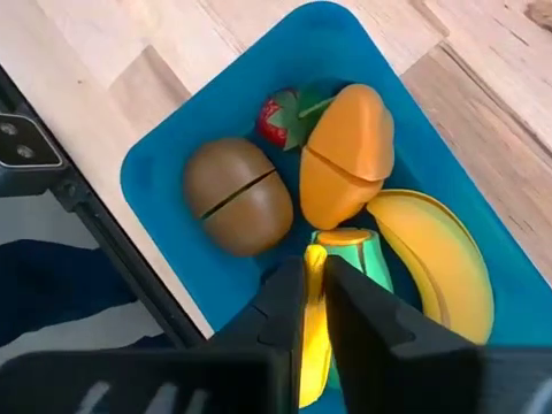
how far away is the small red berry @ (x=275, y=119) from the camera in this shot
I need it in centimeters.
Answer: ~18.0 centimeters.
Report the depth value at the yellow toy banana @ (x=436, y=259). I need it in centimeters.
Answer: ~17.7 centimeters.
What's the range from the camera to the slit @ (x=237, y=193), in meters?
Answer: ~0.187 meters.
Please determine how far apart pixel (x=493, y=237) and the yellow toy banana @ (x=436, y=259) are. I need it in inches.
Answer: ~1.1 inches.
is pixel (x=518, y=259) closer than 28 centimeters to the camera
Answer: Yes.
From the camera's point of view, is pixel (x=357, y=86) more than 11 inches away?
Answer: No.
